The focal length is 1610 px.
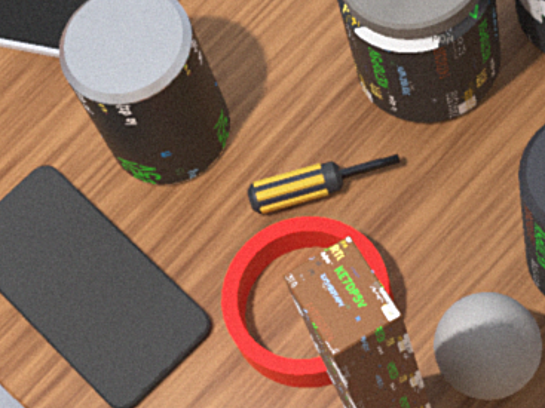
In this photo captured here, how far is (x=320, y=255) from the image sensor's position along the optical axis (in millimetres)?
691

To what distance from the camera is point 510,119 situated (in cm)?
93.0

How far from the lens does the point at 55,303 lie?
924mm

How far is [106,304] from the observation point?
918 mm

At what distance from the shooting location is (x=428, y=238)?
2.979ft

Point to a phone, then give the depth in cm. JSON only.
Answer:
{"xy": [85, 288], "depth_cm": 92.5}

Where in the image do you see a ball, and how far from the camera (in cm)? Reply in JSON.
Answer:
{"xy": [487, 346], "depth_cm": 81.7}

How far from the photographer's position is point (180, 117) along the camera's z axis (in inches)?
34.97

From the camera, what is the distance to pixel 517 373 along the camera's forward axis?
823 millimetres

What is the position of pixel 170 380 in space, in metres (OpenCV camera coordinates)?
(-0.058, 0.099, 0.901)

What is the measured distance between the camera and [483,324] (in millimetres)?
821
